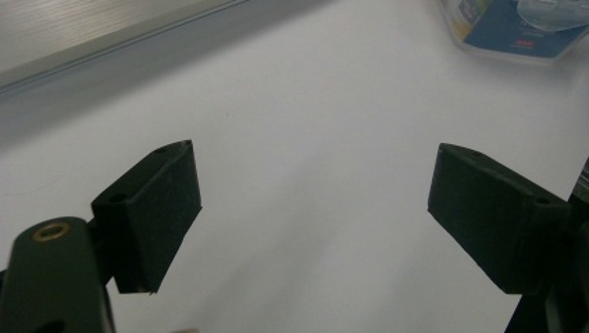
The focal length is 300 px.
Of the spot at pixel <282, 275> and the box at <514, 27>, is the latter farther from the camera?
Yes
